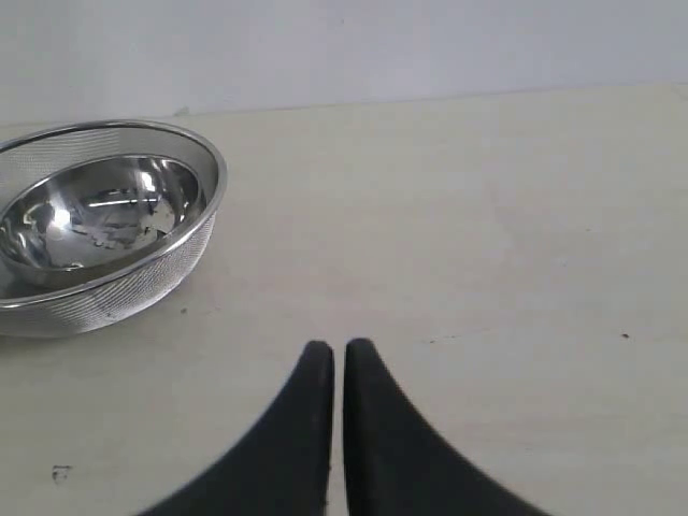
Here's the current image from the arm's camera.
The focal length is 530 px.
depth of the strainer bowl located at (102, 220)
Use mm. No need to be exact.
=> 434 mm.
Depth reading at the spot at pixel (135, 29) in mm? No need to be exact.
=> 574 mm.
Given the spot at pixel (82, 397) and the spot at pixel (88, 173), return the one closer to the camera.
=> The spot at pixel (82, 397).
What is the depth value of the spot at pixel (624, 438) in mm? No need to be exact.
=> 265 mm.
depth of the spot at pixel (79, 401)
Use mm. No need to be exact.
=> 318 mm.
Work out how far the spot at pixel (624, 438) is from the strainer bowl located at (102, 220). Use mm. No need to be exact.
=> 391 mm.
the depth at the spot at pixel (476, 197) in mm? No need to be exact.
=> 460 mm.
